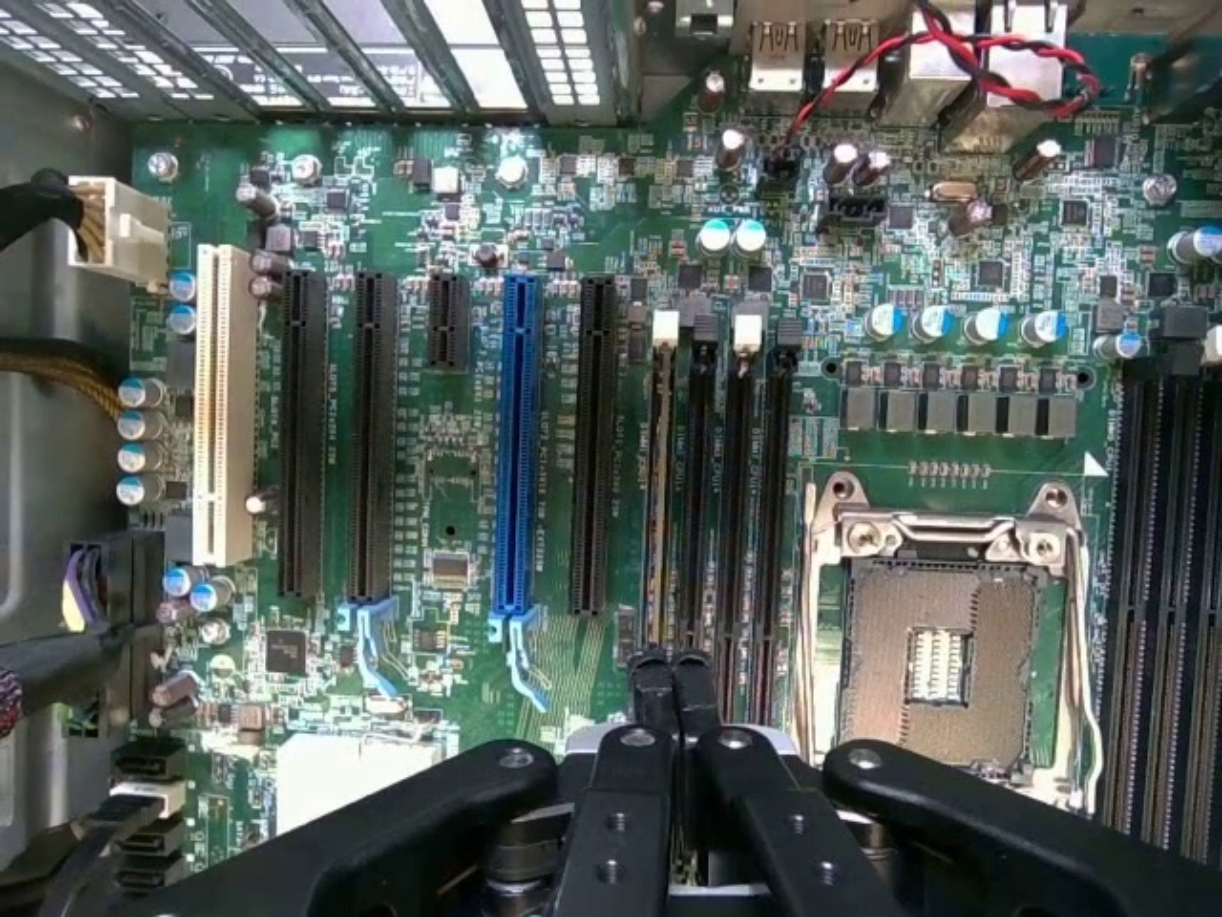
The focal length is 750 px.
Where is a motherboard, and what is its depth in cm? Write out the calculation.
Position in the image: (520, 409)
Edges: (120, 486), (1119, 421)
Apparent size = sqrt((1119 - 120)**2 + (486 - 421)**2) = 1001 px
Real size ~ 27.2 cm
Distance from the camera = focal length * real size / apparent size = 750 * 27.2 / 1001 = 20.4 cm
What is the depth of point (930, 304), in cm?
19.9
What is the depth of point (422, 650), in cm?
21.2
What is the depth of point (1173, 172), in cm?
19.4
